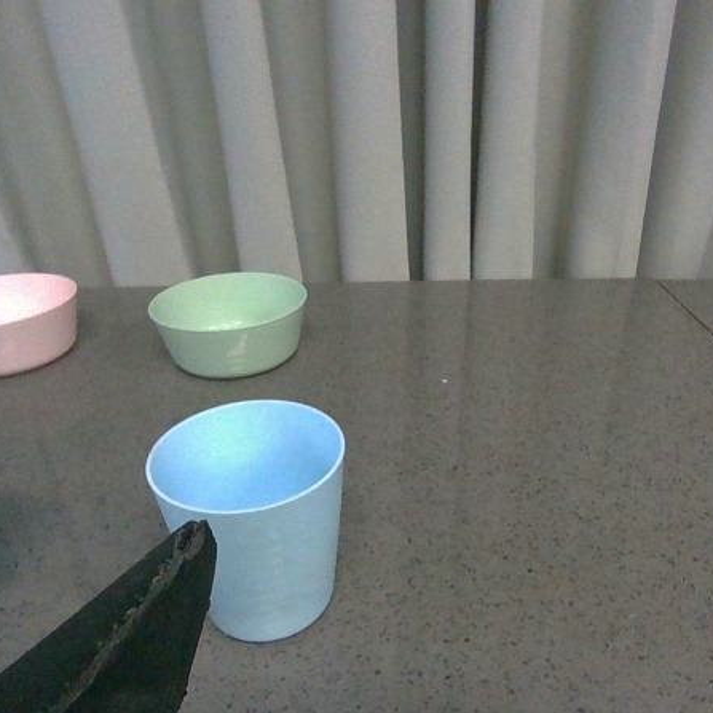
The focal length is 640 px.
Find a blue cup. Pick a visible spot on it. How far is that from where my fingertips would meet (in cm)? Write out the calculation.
Where the fingertips would meet: at (450, 533), depth ≈ 10.0 cm
Blue cup: at (252, 469), depth ≈ 29.0 cm
Ahead = object depth - fingertip depth = 29.0 - 10.0 = 19.0 cm
Right of the fingertips ≈ -7.5 cm
Down from the fingertips ≈ 1.4 cm
Total distance = sqrt(ahead^2 + right^2 + down^2) = sqrt(19.0^2 + (-7.5)^2 + 1.4^2) = 20.5 cm
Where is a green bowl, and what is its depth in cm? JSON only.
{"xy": [200, 315], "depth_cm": 52.7}
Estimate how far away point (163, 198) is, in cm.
60.9
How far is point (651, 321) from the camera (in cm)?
55.4
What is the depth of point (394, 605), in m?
0.288
